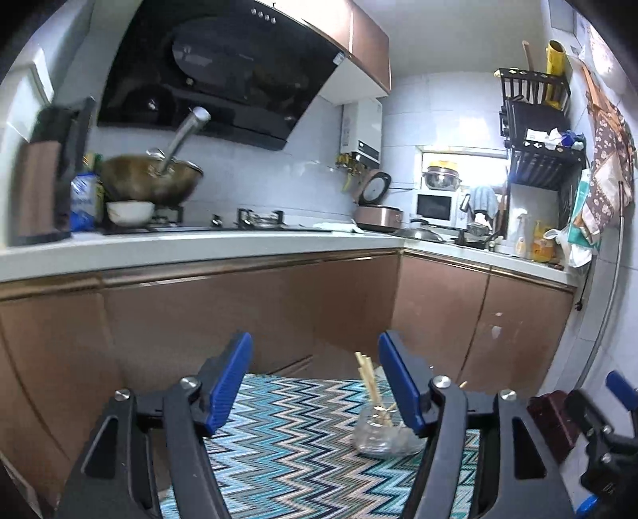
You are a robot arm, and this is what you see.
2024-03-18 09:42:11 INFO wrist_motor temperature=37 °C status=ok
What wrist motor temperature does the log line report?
The log line reports a wrist motor temperature of 37 °C.
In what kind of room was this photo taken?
A kitchen
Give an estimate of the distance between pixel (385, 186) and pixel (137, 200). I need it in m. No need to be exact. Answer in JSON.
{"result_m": 1.57}
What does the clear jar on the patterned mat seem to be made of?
Clear glass
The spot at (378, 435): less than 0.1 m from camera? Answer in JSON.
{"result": false}
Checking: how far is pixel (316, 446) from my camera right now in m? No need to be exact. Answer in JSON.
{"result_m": 0.36}
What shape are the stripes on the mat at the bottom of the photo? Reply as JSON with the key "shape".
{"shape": "zigzag"}
